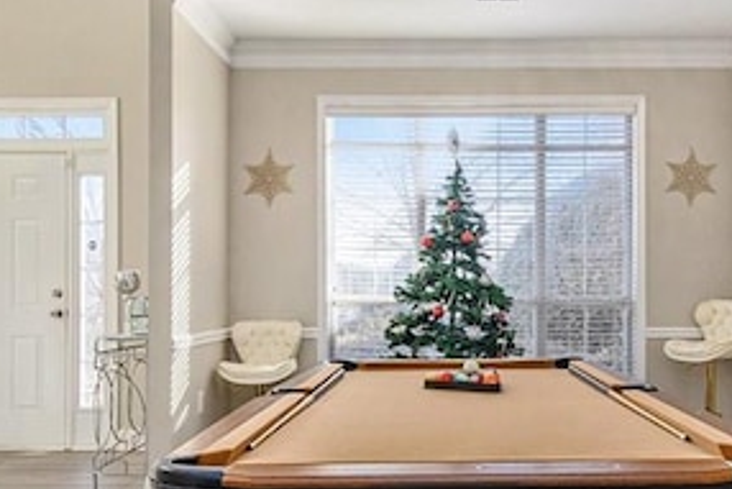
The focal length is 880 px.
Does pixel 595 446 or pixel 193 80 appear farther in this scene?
pixel 193 80

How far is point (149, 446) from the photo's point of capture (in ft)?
15.4

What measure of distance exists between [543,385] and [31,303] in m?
4.56

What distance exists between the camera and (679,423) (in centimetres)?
178

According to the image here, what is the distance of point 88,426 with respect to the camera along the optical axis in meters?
6.14

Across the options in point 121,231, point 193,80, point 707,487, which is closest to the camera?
point 707,487

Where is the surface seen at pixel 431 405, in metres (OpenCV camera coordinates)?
(0.17, 0.42, 2.25)

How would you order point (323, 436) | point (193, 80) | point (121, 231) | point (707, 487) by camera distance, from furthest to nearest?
point (121, 231)
point (193, 80)
point (323, 436)
point (707, 487)

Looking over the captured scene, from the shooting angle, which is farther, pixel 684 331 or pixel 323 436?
pixel 684 331

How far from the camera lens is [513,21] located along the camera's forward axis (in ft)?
17.7

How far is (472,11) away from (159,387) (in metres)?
2.76

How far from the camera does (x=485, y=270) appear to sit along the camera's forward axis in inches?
226

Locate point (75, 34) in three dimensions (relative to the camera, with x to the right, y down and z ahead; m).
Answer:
(-1.95, -1.40, 6.30)

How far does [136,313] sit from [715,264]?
367 cm

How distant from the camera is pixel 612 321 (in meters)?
5.87

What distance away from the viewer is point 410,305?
18.5 feet

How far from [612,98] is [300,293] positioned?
245 centimetres

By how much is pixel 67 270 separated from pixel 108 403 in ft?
3.14

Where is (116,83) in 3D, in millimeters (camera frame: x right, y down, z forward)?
(-1677, -1075, 6265)

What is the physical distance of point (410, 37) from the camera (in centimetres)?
580

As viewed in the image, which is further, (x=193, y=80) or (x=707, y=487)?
(x=193, y=80)

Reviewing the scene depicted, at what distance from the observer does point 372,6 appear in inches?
203

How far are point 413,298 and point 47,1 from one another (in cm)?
327
